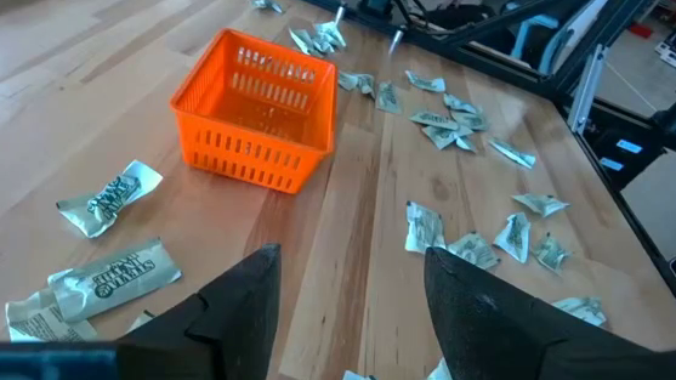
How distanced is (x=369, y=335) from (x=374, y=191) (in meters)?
0.143

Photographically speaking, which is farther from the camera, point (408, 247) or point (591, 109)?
point (591, 109)

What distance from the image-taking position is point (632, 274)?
1.304 feet

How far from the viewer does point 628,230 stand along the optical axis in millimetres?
464

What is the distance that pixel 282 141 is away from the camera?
263mm

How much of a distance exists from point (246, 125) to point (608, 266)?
37.7 centimetres

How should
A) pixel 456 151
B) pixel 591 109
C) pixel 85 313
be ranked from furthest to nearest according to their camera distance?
1. pixel 591 109
2. pixel 456 151
3. pixel 85 313

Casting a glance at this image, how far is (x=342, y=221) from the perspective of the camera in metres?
0.311

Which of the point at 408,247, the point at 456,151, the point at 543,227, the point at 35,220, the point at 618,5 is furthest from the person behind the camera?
the point at 618,5

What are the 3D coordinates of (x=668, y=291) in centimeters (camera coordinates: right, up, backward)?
(32.6, -10.1, -39.5)

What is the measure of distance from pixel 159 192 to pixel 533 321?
256 mm

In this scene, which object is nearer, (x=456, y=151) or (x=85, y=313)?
(x=85, y=313)

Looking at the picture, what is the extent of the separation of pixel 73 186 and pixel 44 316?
9.5 cm

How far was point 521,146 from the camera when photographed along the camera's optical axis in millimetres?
536

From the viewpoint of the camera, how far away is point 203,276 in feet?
0.766

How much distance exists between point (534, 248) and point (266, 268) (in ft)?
1.138

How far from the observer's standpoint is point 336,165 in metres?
0.363

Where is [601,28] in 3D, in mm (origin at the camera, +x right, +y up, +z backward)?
(423, 259, -648)

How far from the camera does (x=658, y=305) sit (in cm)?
37.3

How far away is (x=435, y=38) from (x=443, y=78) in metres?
0.115

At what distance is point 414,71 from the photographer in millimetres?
606

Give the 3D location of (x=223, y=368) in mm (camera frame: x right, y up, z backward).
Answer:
(-19, -30, -65)

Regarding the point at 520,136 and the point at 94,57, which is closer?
the point at 94,57
